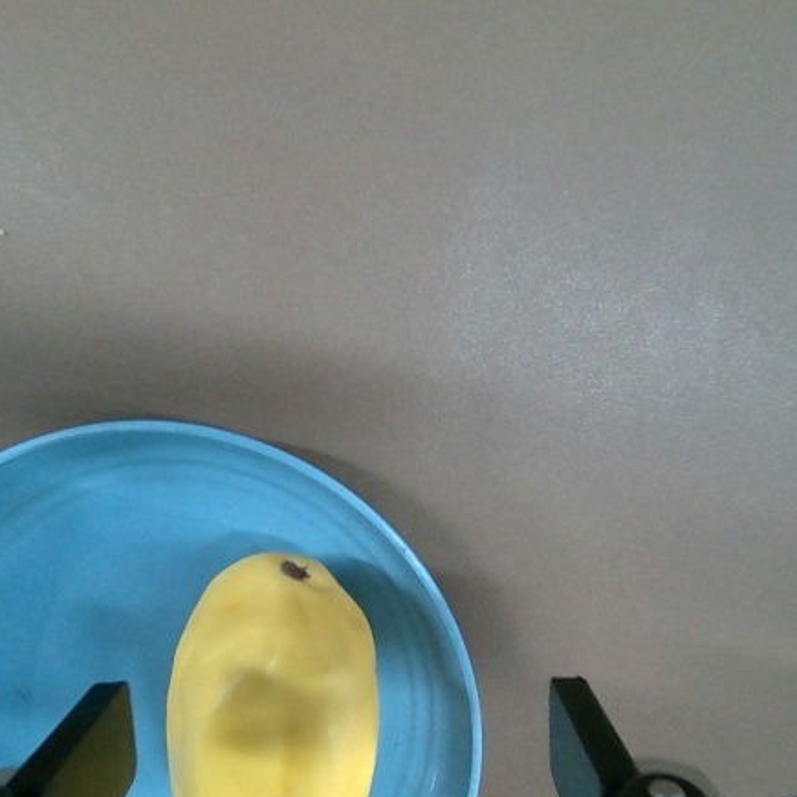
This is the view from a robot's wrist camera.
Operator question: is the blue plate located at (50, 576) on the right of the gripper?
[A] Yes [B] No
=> B
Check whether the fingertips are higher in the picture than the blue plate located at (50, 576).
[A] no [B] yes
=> A
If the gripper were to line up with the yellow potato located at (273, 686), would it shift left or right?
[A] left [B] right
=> A
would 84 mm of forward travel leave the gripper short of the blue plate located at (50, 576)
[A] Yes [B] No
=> B
